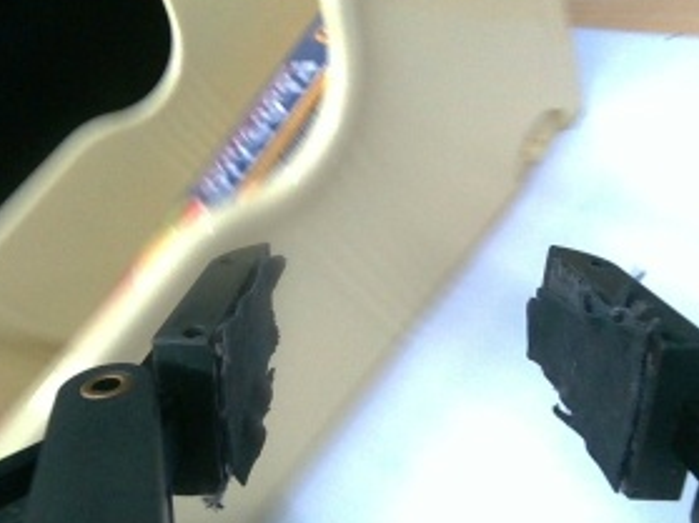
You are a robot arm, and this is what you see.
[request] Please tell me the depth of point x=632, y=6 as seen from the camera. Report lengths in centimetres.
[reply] 35.7
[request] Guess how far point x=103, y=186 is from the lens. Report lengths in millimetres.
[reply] 384
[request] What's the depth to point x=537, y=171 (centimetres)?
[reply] 32.3
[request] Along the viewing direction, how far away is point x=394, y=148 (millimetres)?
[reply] 248
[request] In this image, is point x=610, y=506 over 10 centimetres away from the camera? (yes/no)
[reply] Yes.
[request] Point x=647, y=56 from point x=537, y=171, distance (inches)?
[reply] 3.9
